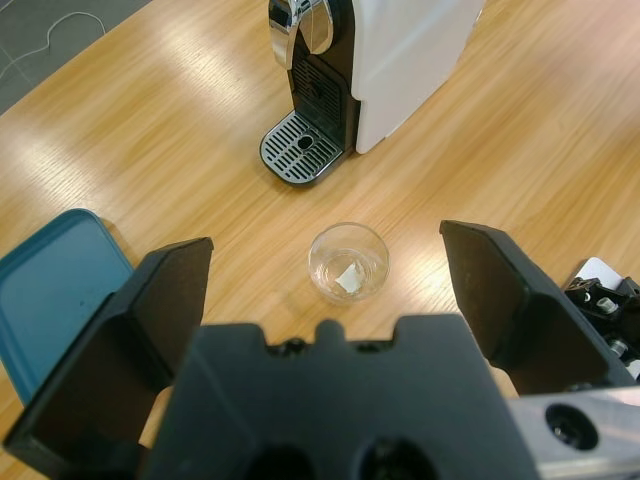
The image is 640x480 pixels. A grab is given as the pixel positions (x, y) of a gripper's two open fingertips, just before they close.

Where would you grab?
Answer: [[356, 242], [365, 218]]

